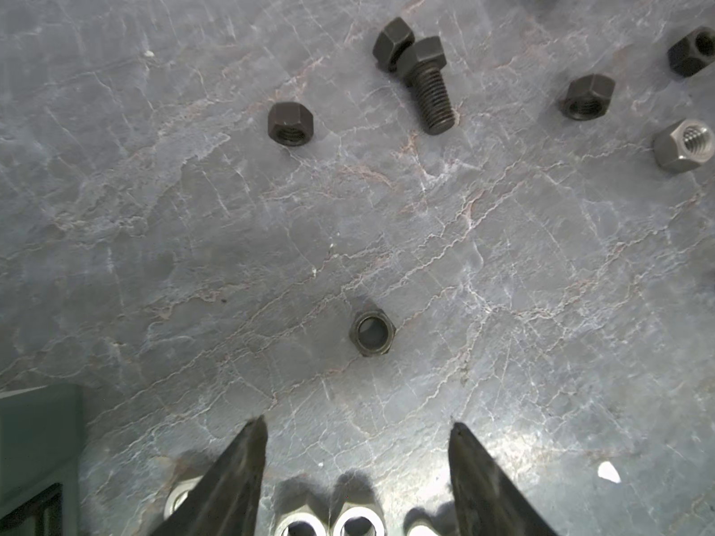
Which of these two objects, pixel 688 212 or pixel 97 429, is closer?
pixel 97 429

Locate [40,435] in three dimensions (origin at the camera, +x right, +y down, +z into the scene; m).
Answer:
(-0.127, 0.063, 0.121)

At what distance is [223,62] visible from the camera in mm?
166

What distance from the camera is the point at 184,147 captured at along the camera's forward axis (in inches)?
6.32

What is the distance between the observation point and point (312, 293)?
0.16 metres

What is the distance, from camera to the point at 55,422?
128mm

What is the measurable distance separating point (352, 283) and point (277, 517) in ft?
0.37

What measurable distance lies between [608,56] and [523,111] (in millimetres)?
66

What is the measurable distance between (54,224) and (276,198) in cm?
11.3

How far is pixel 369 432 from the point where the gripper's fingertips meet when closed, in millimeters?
64

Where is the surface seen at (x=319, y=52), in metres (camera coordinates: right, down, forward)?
(-0.022, -0.115, 0.170)

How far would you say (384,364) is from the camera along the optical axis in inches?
6.11

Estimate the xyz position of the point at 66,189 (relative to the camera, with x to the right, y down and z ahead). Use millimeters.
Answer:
(-151, -38, 155)

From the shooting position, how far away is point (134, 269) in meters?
0.15

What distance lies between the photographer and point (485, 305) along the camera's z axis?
16.1 centimetres

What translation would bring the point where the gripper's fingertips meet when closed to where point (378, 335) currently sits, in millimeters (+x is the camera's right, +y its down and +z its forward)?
(12, -18, 59)

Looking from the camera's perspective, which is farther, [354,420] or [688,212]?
[688,212]

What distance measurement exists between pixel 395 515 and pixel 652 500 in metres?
0.13

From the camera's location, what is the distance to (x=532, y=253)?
0.541 feet

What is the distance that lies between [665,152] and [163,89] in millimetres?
283

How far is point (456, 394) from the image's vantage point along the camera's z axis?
0.16 meters

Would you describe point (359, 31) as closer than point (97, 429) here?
No

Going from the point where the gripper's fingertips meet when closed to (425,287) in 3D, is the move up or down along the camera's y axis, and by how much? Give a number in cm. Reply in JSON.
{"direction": "up", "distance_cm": 4.0}

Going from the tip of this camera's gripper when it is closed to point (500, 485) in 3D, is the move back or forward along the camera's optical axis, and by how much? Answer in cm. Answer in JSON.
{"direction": "back", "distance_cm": 2.6}

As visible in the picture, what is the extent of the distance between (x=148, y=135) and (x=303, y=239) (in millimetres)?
99
